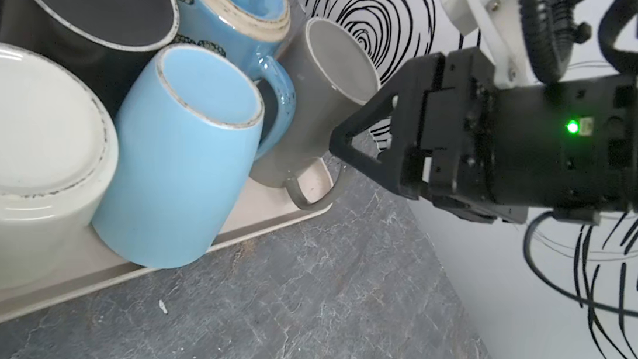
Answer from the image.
Reading the scene right to left like a line of text, which comes first, the light blue mug at (190, 114) or the grey mug at (330, 68)?

the grey mug

Turned a quarter turn clockwise, would the light blue mug at (190, 114) sit above the grey mug at (330, 68) in the picture?

yes

